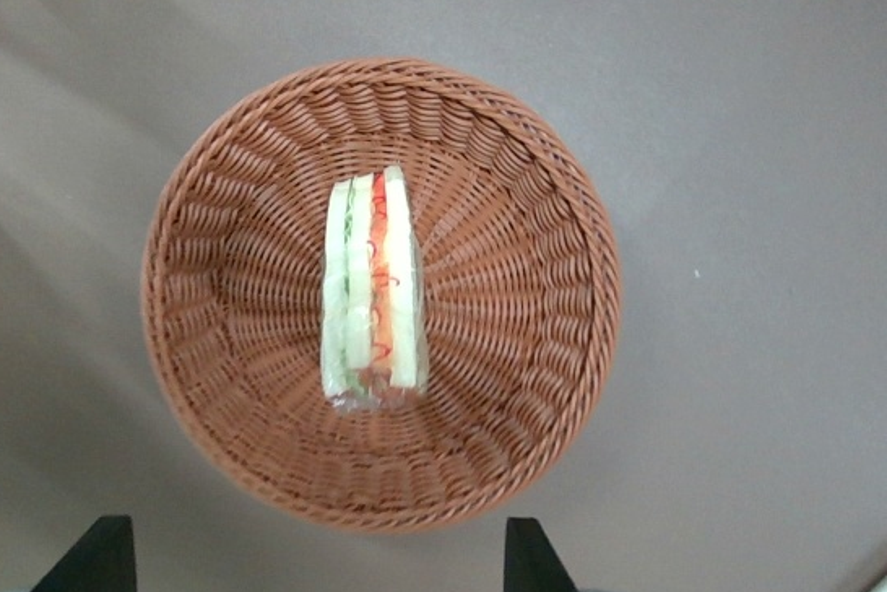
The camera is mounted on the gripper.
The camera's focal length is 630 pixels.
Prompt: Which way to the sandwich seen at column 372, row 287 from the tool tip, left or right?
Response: right

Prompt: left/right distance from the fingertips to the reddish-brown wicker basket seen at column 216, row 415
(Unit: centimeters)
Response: 9.0 centimeters left

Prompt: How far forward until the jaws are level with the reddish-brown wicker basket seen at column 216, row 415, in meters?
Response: ~0.254 meters

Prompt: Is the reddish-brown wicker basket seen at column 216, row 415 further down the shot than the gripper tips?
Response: no

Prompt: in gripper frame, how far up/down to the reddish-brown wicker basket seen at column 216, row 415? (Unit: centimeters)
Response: 5.2 centimeters down

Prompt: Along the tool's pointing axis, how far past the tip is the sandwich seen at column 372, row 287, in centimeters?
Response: ~18.7 centimeters

